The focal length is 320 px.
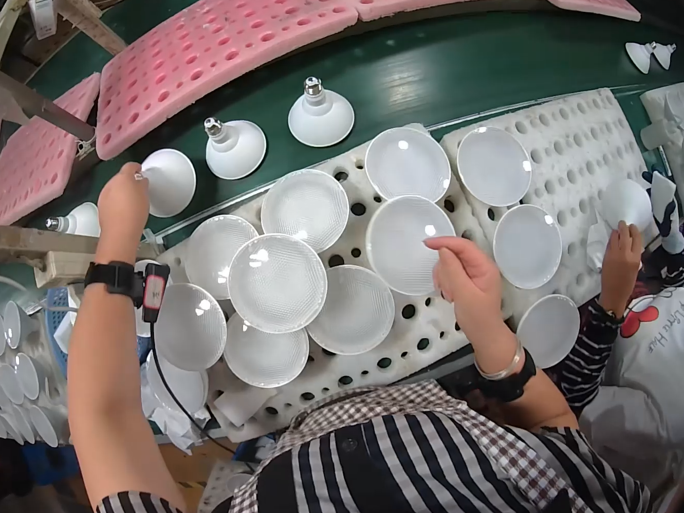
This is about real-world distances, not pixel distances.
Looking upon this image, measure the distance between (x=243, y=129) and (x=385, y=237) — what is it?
0.313 metres

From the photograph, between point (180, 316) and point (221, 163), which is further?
point (221, 163)

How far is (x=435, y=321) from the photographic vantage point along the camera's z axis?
48.5 cm

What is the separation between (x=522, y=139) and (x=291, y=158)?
0.429 metres

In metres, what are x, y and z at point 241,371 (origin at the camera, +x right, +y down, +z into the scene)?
(-0.134, 0.157, 0.395)

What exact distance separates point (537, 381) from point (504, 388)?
0.044 meters

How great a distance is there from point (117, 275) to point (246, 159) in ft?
1.012

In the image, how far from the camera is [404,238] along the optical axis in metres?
0.388

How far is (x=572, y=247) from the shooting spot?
0.478 meters

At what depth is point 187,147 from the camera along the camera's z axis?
1.717 feet

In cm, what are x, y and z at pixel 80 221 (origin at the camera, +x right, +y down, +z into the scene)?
(-53.8, -7.7, 48.6)

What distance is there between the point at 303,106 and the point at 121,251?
35.9 cm

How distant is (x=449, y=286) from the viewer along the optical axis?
1.036 ft

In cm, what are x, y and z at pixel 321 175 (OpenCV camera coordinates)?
(-2.6, -10.9, 41.6)

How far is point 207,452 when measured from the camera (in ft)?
4.185

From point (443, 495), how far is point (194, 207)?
0.567 metres

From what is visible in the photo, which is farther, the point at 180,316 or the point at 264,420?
the point at 264,420

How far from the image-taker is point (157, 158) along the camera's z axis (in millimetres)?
428

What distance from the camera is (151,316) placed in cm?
30.8

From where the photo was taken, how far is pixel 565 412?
29.4cm
